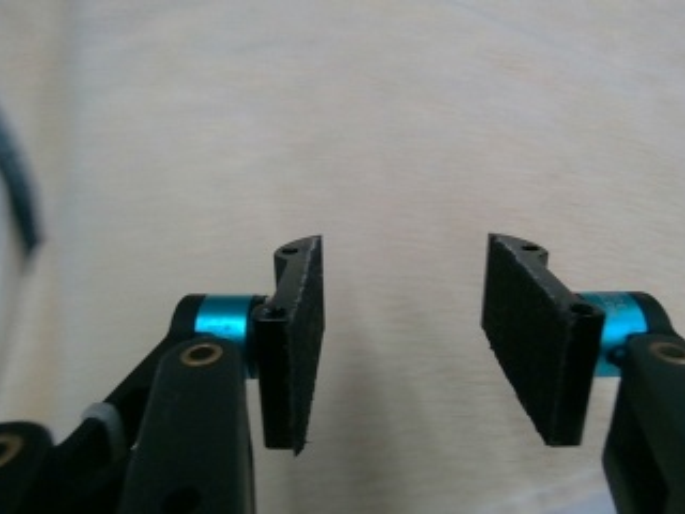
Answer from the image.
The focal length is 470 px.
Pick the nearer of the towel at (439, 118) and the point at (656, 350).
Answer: the point at (656, 350)
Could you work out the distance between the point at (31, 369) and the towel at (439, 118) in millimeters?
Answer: around 166 mm
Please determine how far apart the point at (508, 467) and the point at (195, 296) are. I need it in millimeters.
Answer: around 89 mm
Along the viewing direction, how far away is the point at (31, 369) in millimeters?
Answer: around 134 mm
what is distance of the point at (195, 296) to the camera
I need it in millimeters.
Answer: around 84 mm
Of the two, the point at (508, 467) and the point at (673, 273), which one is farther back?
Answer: the point at (673, 273)
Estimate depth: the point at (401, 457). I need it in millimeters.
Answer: around 119 mm
